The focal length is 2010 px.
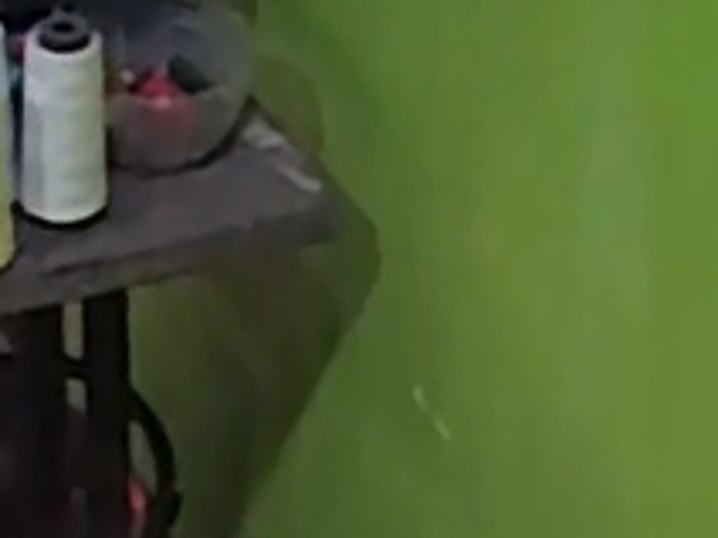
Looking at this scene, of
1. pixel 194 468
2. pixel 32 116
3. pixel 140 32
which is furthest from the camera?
pixel 194 468

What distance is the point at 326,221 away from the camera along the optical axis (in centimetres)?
116.2

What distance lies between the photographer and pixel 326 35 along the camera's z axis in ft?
4.12

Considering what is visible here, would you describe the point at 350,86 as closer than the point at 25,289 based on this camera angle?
No

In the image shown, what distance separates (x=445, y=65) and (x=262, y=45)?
0.19 metres

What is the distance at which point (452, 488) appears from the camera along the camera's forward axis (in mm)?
1195

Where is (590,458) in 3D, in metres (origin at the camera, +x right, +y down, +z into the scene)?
(0.118, 0.097, 1.044)

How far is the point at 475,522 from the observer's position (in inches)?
46.17

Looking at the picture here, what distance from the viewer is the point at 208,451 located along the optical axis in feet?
4.91

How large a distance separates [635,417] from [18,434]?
0.68m

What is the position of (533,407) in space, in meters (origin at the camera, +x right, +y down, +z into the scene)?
(0.093, 0.075, 1.099)

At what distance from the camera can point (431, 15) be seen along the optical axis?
3.816 feet

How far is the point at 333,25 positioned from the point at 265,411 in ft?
1.02

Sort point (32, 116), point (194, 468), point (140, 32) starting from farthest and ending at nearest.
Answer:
1. point (194, 468)
2. point (140, 32)
3. point (32, 116)

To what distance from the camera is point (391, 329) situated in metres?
1.22

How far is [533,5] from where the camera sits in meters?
1.06

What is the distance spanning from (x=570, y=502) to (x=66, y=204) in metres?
0.32

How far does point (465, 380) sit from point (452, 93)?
0.16 meters

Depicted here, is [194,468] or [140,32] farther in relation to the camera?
[194,468]

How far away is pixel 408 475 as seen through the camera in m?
1.23

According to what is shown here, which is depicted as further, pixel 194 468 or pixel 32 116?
pixel 194 468

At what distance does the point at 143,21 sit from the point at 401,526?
347 millimetres

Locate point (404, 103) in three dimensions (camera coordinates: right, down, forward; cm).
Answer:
(2.6, -9.7, 119.1)
